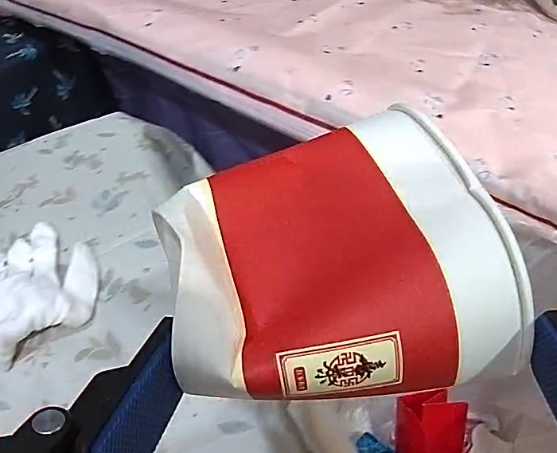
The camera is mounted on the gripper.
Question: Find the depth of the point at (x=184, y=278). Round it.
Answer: approximately 0.11 m

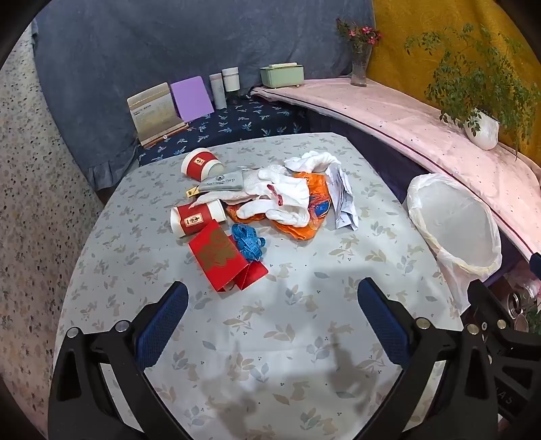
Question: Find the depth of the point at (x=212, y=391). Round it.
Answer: approximately 0.16 m

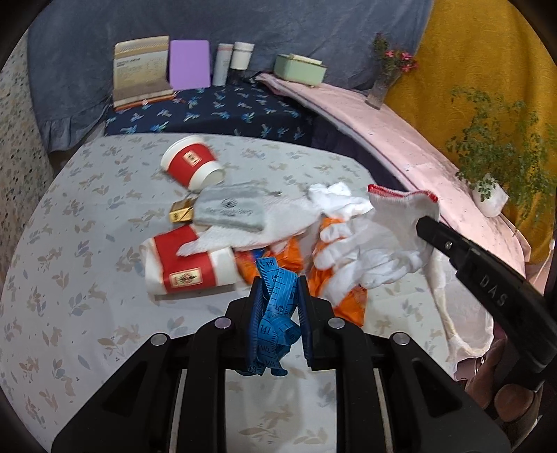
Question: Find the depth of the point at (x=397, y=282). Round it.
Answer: approximately 0.27 m

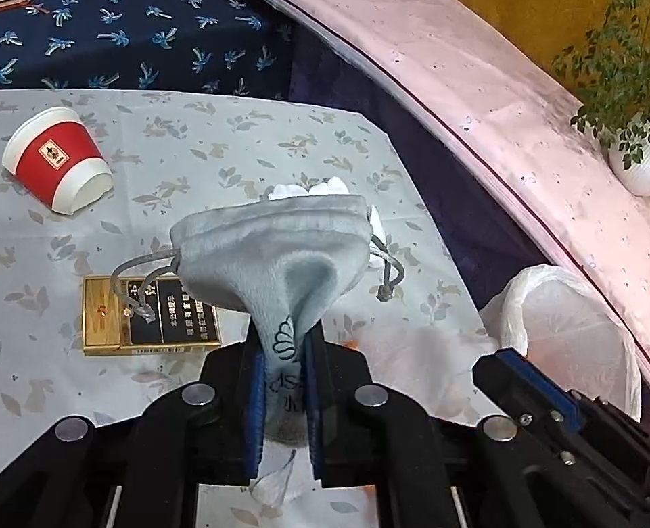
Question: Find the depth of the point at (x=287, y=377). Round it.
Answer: approximately 0.10 m

